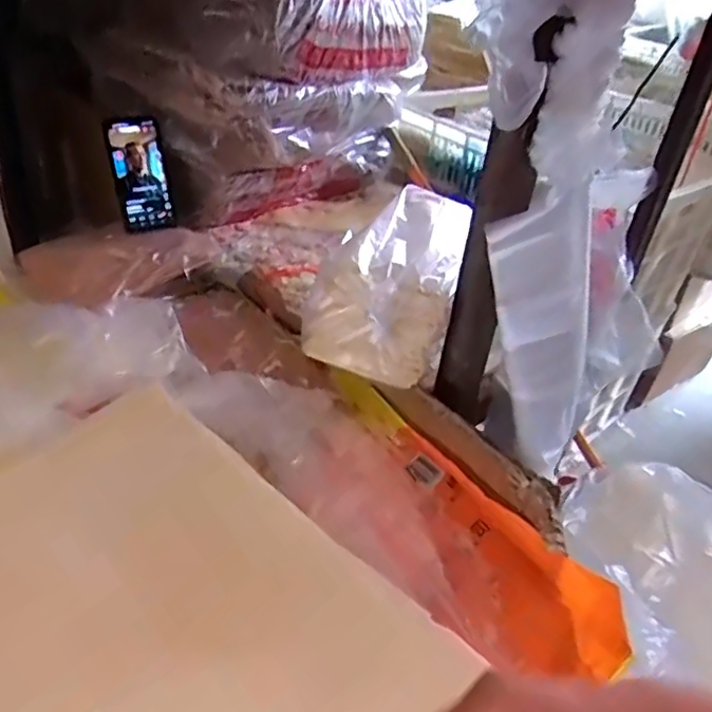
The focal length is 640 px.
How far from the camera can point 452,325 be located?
64.6cm

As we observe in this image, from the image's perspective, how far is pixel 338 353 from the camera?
647 mm

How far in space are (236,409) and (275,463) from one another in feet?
0.24

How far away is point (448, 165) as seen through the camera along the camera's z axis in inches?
49.91

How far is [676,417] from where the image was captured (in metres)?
1.68

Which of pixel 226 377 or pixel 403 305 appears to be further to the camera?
pixel 226 377

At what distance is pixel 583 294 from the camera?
54.1 centimetres

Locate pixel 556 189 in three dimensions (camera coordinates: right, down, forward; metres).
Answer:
(0.162, -0.135, 0.516)

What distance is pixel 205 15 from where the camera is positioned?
859mm

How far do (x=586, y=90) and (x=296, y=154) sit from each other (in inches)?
23.13

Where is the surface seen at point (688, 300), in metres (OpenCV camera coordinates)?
(0.823, -0.137, 1.578)

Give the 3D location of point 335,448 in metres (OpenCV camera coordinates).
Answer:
(-0.021, 0.096, 0.658)

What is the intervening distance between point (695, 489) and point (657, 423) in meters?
0.78

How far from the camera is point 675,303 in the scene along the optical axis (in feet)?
4.75

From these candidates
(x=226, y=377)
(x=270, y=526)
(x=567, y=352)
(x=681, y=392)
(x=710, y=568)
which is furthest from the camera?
(x=681, y=392)

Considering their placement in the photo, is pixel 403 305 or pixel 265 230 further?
pixel 265 230

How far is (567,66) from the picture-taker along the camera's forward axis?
1.513 ft

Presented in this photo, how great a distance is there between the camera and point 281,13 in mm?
833

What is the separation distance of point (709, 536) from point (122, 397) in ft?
2.59

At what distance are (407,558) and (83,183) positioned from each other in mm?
744

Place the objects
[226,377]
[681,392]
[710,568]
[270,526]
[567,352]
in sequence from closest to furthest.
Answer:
[567,352]
[270,526]
[226,377]
[710,568]
[681,392]

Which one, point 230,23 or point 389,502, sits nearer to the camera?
point 389,502

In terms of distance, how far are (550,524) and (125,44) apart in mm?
867
